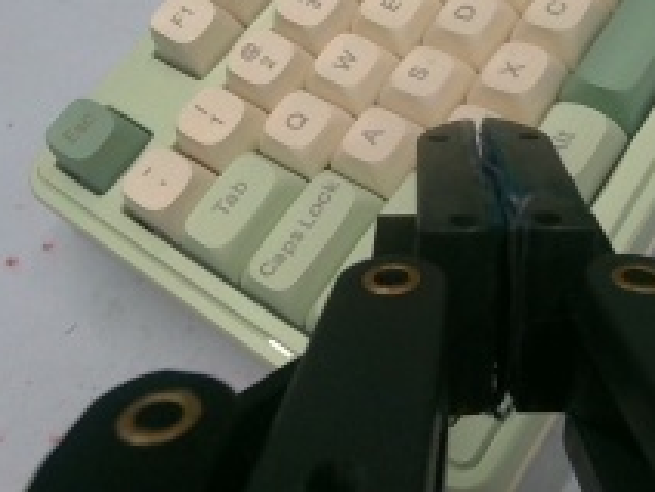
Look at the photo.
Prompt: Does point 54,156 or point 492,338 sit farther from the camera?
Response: point 54,156

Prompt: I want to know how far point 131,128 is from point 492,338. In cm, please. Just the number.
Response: 11.9

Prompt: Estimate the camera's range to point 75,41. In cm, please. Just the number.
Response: 25.5

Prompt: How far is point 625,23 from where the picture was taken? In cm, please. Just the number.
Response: 13.7

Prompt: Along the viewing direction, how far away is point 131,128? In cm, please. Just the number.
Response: 17.4

